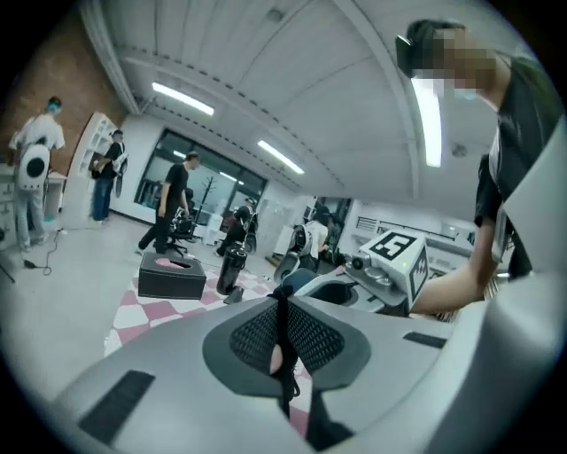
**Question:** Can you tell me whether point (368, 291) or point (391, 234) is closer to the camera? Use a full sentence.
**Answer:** In the depth comparison of point (368, 291) and point (391, 234), the closer one is point (368, 291).

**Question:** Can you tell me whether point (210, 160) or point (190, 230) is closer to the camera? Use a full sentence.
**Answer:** In the depth comparison of point (210, 160) and point (190, 230), the closer one is point (190, 230).

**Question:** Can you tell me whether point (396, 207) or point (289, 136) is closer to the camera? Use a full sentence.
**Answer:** In the depth comparison of point (396, 207) and point (289, 136), the closer one is point (289, 136).

